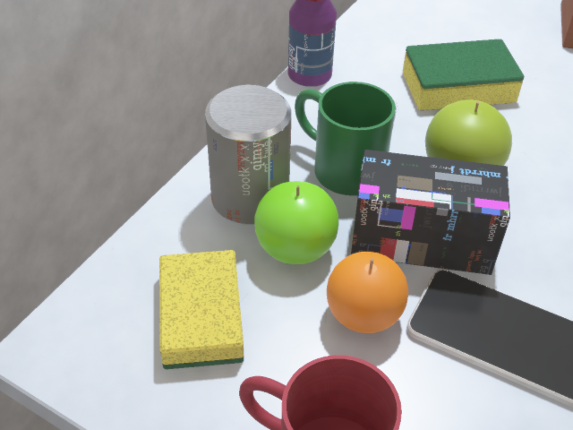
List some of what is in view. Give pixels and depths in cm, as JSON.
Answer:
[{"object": "mug", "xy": [343, 141], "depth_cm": 70.5}, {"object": "box", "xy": [431, 210], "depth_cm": 64.1}]

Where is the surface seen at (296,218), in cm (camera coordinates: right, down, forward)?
(0.9, 0.3, 64.5)

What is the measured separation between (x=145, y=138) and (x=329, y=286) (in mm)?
571

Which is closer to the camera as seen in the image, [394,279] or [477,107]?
[394,279]

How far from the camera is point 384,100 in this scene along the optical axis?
735 mm

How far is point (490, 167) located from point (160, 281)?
296 mm

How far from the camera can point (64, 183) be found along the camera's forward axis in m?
0.994

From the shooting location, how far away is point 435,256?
0.681 m

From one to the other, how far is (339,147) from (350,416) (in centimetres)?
24.9

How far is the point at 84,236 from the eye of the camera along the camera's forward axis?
1082 mm

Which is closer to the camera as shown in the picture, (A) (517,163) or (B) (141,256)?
(B) (141,256)

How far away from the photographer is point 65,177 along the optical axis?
993 mm

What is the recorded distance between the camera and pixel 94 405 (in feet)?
1.944

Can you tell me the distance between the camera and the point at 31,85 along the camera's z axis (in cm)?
87.3

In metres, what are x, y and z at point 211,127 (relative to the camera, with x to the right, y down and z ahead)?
(-0.063, -0.073, 0.655)

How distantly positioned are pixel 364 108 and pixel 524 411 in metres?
0.319

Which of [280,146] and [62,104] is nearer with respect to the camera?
[280,146]

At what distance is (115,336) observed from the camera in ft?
2.086
